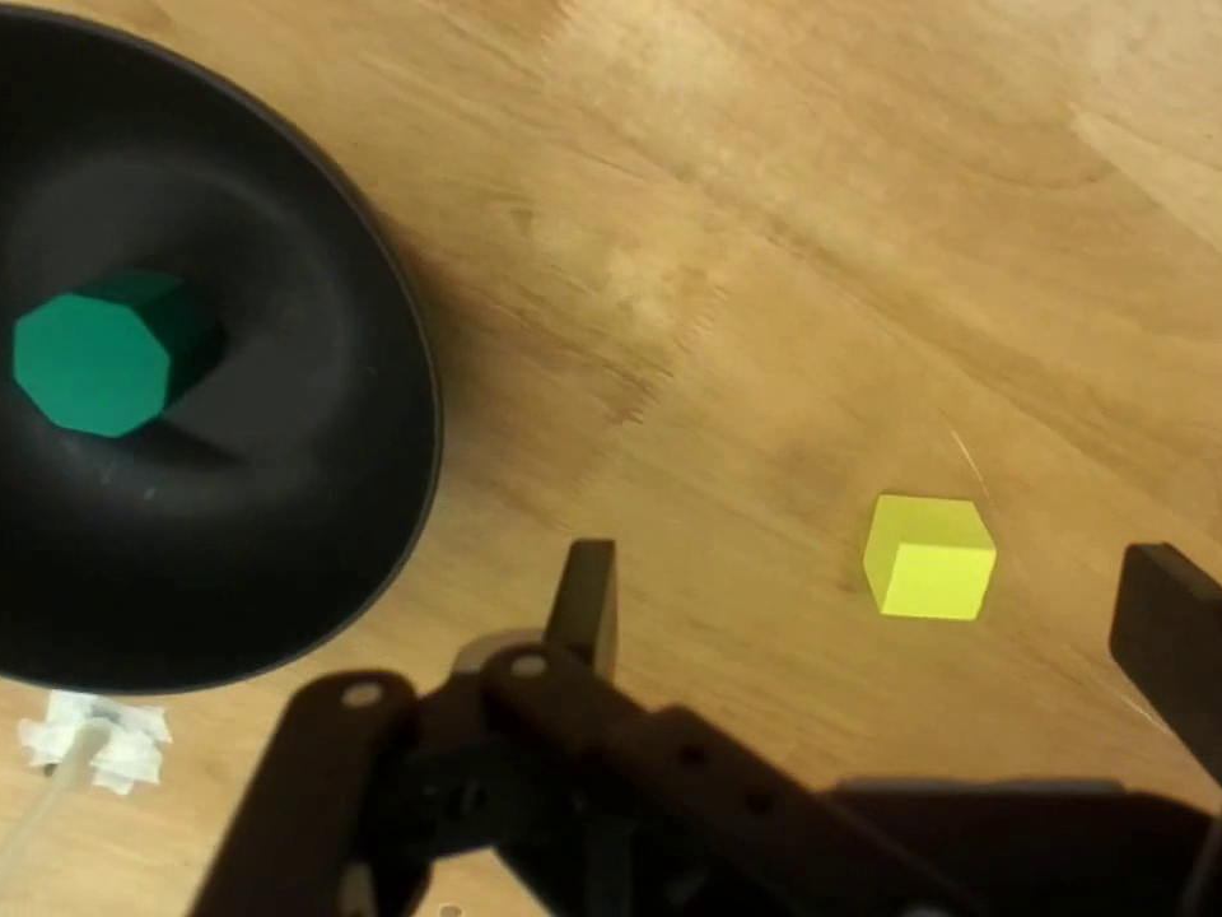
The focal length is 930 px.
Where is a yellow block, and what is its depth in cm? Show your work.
Location: (929, 562)
Edge pixels: (865, 553), (994, 563)
Span in the image = √((994 - 865)² + (563 - 553)²) = 129 px
Physical span ≈ 4.3 cm
Distance from the camera = focal length · physical span / span in the image = 930 · 4.3 / 129 = 31.0 cm
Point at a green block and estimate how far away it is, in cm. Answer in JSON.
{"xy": [101, 357], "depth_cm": 24.2}
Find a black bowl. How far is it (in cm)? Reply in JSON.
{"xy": [295, 554], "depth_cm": 28.4}
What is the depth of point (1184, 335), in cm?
31.4
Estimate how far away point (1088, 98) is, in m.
0.279
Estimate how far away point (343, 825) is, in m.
0.087
